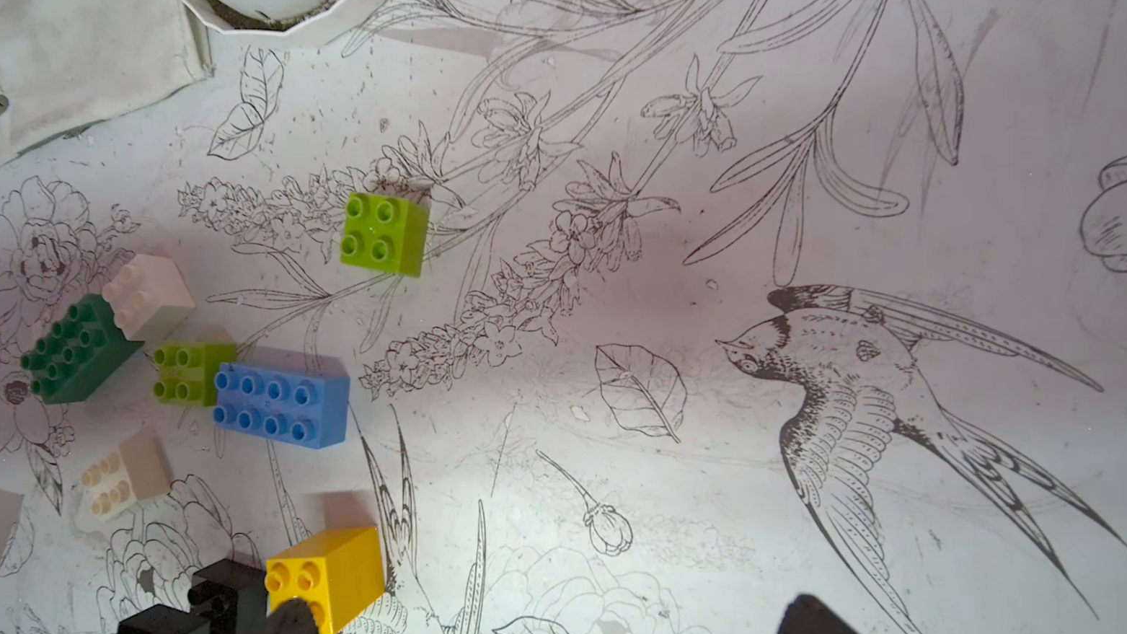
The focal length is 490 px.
1. From the camera, which is not to the right of the other, the long blue brick at (280, 399) or the dark green brick at (77, 350)?
The dark green brick.
2. After rotating the image 180 degrees, would the long blue brick at (280, 399) be shown higher than the yellow brick at (324, 573)?
No.
3. Suppose a coordinate system puts the dark green brick at (77, 350) at a lower x than the long blue brick at (280, 399). Toward which image side, left or right, does x increase?
Right.
4. If a horizontal line sweeps down the photo from its top edge, which would it touch first, the yellow brick at (324, 573) or the lime brick at (189, 371)?
The lime brick.
